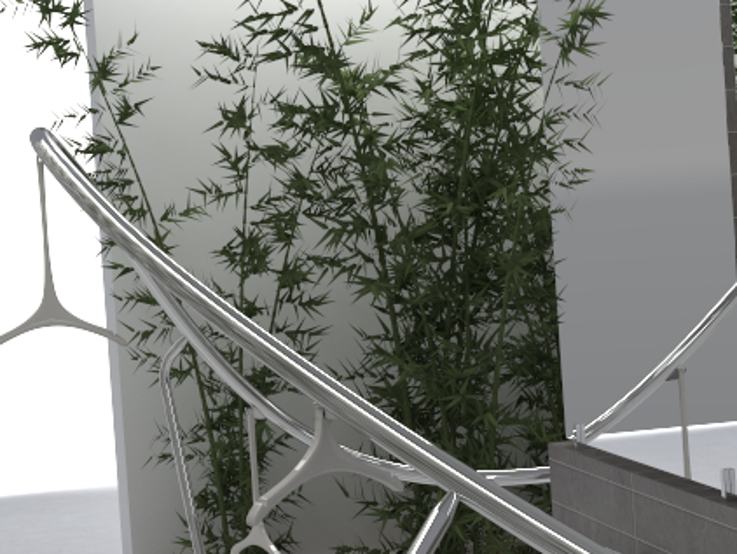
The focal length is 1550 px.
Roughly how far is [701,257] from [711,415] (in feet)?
1.30

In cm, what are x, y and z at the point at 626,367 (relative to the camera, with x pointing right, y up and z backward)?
(72, -25, -451)

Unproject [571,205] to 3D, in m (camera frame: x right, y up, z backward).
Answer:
(0.60, 0.22, -4.77)

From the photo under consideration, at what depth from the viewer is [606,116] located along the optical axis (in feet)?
14.7

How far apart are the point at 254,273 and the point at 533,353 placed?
1325 mm

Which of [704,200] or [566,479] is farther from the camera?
[566,479]

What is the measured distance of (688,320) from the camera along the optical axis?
4.13 m

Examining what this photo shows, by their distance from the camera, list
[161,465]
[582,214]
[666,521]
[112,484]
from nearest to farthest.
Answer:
1. [666,521]
2. [582,214]
3. [161,465]
4. [112,484]

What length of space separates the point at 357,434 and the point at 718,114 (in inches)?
167

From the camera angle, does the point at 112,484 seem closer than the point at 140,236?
No

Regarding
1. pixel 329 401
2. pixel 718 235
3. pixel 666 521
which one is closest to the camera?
pixel 329 401

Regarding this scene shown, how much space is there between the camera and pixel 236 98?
25.1 feet

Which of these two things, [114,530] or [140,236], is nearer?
[140,236]

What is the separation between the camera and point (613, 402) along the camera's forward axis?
461cm

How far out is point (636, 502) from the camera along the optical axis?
4425mm

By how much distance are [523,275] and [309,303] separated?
1.07 metres

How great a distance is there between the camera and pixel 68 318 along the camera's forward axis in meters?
4.33

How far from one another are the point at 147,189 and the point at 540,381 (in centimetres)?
209

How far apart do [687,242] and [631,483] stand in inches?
29.5

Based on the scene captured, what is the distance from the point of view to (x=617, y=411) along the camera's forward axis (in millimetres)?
4590

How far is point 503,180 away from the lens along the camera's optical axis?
7.64 meters

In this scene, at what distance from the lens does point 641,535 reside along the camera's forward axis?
441 cm

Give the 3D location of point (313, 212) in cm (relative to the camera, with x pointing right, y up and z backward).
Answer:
(-28, 32, -777)
